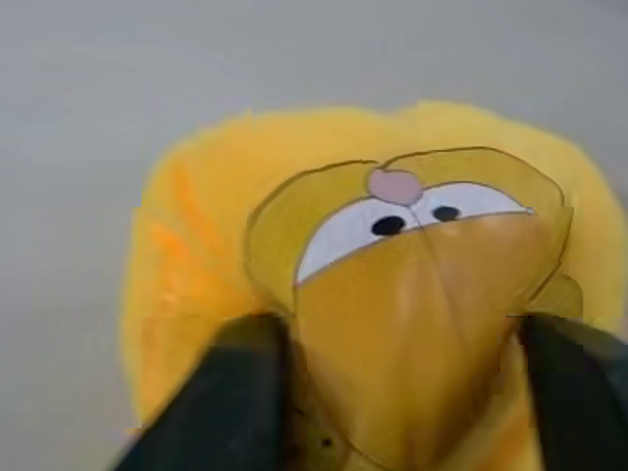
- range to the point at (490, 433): 9.7 cm
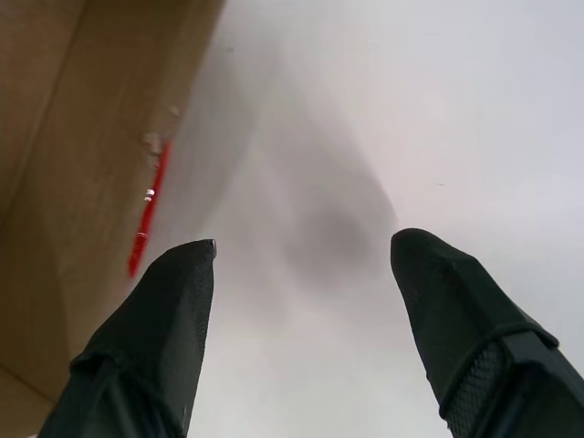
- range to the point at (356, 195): 13.8 cm
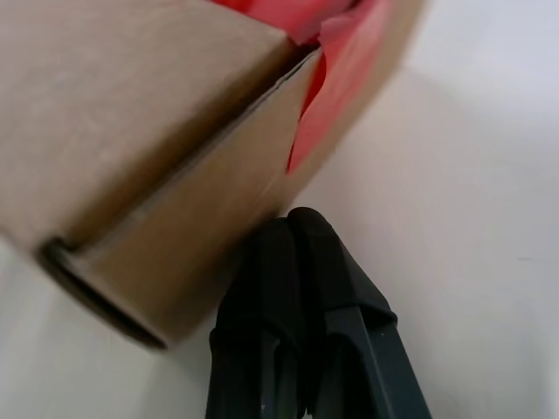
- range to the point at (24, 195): 6.2 cm
